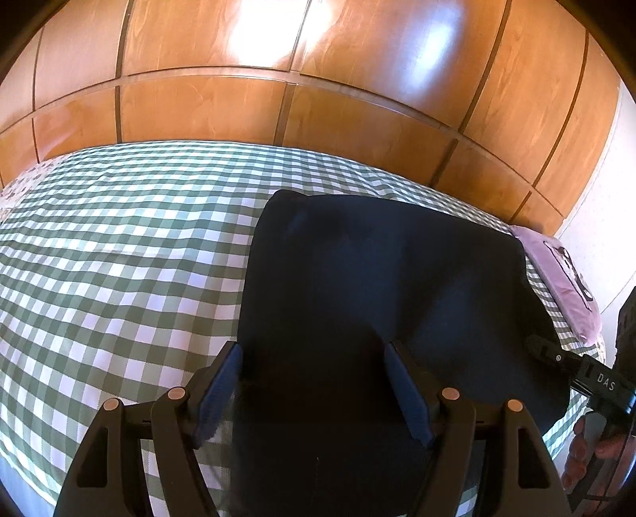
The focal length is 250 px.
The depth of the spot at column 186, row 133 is 15 in.
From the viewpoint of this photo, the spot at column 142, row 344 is 5 in away.
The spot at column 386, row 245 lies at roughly 7 in from the camera.
